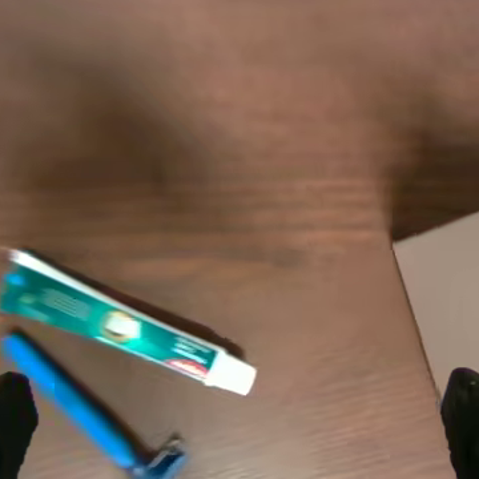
**How far is the teal toothpaste tube at (45,297) displaced sideways from the gripper fingers? Tell me briefly.**
Approximately 9.6 centimetres to the left.

**Distance the end effector must still advance to come level with the teal toothpaste tube at (45,297)? Tell me briefly.**
About 12.0 centimetres, forward only.

